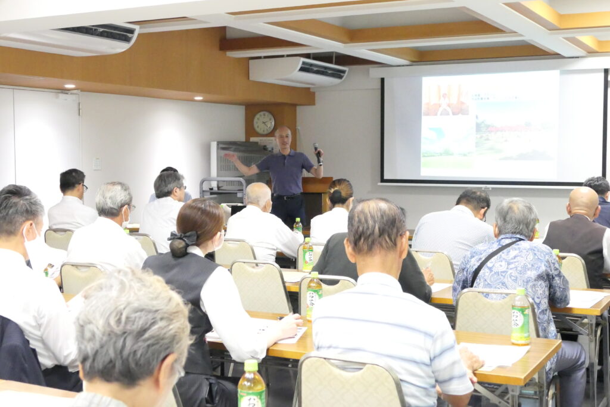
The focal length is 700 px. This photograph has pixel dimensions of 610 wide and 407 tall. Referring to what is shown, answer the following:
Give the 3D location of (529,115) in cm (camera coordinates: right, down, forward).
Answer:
(299, -117, 934)

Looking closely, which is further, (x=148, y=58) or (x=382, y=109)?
(x=382, y=109)

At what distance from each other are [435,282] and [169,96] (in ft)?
17.6

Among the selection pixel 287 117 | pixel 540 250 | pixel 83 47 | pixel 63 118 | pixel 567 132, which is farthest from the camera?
pixel 287 117

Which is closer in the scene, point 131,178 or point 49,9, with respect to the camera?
point 49,9

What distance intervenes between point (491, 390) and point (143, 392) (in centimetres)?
249

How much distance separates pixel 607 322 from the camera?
4090 millimetres

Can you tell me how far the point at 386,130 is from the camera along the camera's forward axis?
10.2 metres

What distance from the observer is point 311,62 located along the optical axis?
30.7 feet

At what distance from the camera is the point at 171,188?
582 centimetres

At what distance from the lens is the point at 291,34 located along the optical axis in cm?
676

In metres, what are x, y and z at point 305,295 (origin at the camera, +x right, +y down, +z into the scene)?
(0.00, 0.49, 3.70)

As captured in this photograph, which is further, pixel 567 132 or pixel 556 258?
pixel 567 132

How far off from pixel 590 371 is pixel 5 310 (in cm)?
338

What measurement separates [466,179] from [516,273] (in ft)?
21.6

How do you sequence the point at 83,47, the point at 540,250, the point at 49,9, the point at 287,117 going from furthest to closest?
the point at 287,117 → the point at 83,47 → the point at 49,9 → the point at 540,250

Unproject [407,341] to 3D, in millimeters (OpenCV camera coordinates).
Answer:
(296, 399, 2018)

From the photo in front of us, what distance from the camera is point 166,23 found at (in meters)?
6.40

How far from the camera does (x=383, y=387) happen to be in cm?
203

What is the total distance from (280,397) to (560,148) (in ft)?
20.3

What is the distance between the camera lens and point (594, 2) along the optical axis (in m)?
6.94

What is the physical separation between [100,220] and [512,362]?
8.32ft

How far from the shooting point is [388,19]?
8297 millimetres
